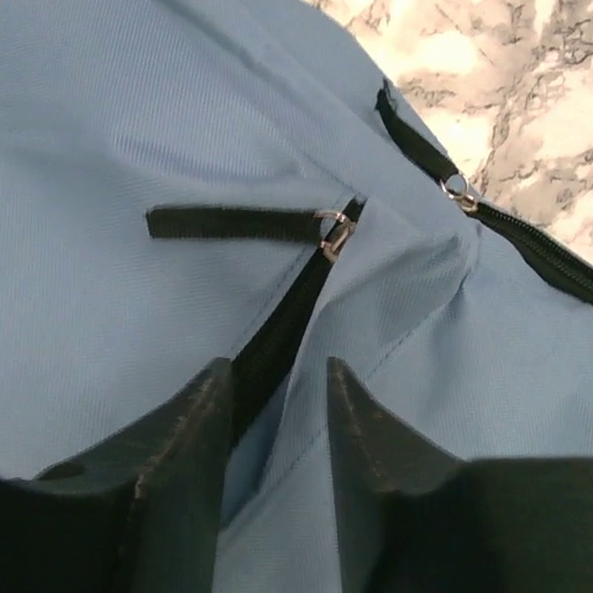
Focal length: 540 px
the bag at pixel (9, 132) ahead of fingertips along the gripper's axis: 10.6 cm
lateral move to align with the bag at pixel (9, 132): 10.9 cm to the left
